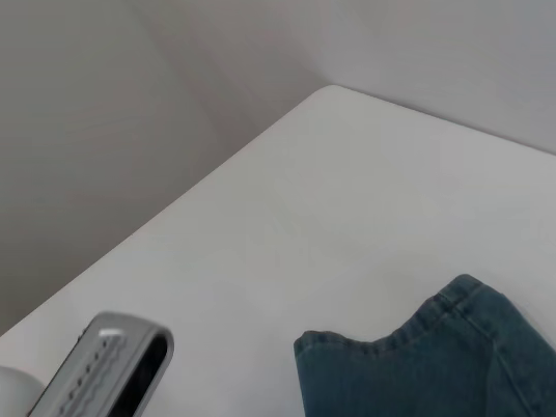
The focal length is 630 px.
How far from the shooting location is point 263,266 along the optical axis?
2.168 ft

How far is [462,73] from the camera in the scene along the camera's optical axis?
1.949 ft

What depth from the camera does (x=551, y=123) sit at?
1.778ft

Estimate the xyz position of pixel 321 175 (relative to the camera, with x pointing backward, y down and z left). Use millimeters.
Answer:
(-734, -38, -50)

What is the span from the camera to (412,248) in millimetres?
575

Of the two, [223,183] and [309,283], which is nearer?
[309,283]

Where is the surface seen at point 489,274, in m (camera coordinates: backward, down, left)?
(-0.512, 0.053, -0.171)

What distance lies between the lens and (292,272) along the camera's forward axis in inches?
24.84

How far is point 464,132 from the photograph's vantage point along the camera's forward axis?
660 millimetres

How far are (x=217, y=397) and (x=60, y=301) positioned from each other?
348 mm

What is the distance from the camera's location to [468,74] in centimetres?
58.7

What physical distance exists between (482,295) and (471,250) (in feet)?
0.19

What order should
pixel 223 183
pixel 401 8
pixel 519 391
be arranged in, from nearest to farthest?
1. pixel 519 391
2. pixel 401 8
3. pixel 223 183

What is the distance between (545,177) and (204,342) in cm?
34.9

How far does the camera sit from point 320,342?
20.85 inches

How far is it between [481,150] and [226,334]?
1.013 feet

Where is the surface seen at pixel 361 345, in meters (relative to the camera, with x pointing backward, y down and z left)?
(-0.514, 0.113, -0.068)

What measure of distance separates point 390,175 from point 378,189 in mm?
21

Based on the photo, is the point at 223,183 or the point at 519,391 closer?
the point at 519,391

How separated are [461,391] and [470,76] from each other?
293 millimetres

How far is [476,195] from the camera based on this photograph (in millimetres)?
584

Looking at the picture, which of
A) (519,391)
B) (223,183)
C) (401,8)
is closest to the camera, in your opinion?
(519,391)

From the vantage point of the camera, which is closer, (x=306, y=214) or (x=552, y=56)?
(x=552, y=56)
